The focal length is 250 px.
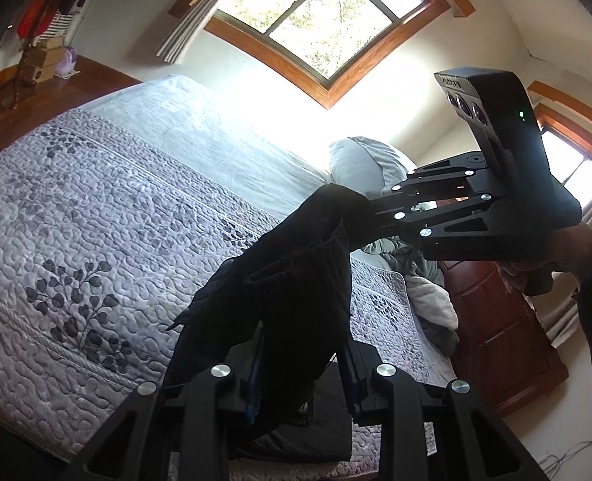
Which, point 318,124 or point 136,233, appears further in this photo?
point 318,124

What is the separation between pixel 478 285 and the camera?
3.949 ft

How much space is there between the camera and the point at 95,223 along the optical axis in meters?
0.354

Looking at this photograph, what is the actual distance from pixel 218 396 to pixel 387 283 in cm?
110.7

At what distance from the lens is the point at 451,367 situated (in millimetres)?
1000

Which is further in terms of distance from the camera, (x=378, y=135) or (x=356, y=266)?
(x=378, y=135)

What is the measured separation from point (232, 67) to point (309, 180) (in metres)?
1.232

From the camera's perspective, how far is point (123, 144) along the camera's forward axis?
21.20 inches

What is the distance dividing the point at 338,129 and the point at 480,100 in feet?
7.249

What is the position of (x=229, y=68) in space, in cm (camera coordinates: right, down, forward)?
(-53.0, -137.6, 161.1)

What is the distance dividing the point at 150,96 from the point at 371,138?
127.2cm

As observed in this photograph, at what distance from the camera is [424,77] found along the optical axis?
5.668ft

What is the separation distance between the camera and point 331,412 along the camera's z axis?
0.423 metres

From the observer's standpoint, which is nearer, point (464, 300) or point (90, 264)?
point (90, 264)

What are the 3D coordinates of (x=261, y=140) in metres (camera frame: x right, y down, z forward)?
(-0.191, -0.549, 1.296)

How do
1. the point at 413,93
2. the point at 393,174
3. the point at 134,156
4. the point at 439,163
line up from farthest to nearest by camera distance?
the point at 413,93, the point at 393,174, the point at 134,156, the point at 439,163

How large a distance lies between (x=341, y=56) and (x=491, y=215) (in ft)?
7.417

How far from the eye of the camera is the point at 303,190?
122.7cm

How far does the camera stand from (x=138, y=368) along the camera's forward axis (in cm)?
26.9

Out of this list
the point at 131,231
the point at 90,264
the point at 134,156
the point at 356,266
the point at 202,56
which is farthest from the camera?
the point at 202,56

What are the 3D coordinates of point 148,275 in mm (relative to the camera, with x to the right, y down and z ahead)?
(-259, 57, 381)

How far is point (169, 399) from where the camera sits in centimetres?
6.4

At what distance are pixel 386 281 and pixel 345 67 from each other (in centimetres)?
180.0
